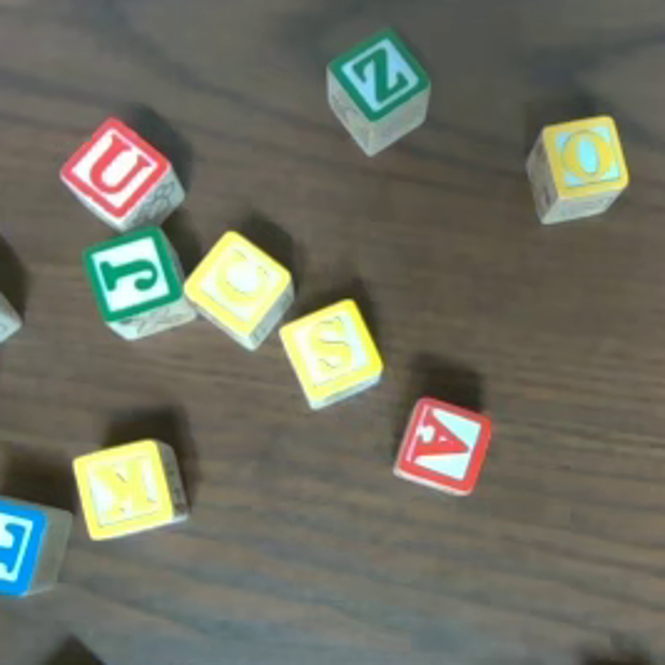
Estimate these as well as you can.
Input: Determine the physical width of the red-rimmed cube near (442, 457). Measure in centimeters. Answer in JSON.
Output: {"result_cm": 3.1}
Input: Tell me the distance from the camera to the red-rimmed cube near (442, 457). Measure in centimeters. Answer in JSON.
Output: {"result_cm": 29.8}
